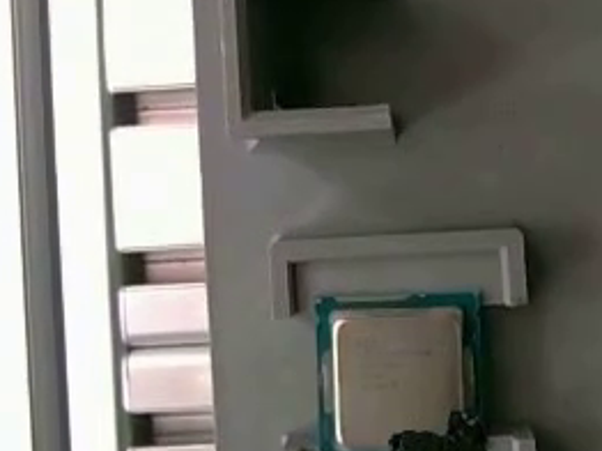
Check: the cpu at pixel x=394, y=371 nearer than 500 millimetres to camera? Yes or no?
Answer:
Yes
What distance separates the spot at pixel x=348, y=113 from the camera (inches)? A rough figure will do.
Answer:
Roughly 7 inches
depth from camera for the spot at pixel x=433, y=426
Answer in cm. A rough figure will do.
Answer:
Roughly 21 centimetres
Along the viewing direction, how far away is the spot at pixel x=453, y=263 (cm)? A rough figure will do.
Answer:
Roughly 21 centimetres
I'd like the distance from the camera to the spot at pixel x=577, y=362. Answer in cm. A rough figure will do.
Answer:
Roughly 22 centimetres
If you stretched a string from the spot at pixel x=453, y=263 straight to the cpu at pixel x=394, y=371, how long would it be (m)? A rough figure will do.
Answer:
Roughly 0.03 metres
